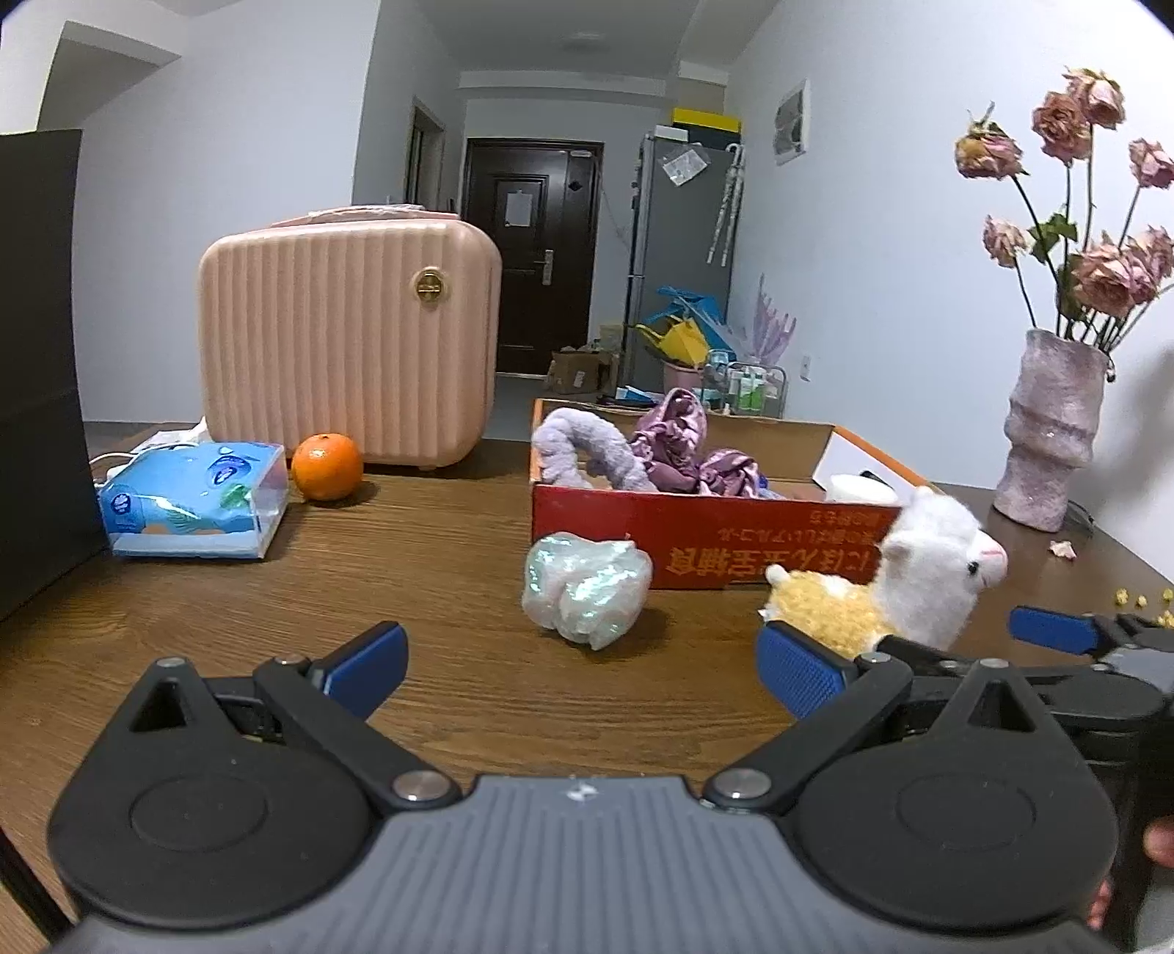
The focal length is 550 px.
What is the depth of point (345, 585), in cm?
32.1
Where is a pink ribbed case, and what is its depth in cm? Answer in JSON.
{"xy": [320, 323], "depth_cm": 43.3}
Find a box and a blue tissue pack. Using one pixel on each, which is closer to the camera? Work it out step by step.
Box: at (572, 372), depth ≈ 411.6 cm
Blue tissue pack: at (189, 498), depth ≈ 30.3 cm
Compare the depths: 30.3 < 411.6
Closer: blue tissue pack
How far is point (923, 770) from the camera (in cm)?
5.4
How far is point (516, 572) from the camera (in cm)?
35.9
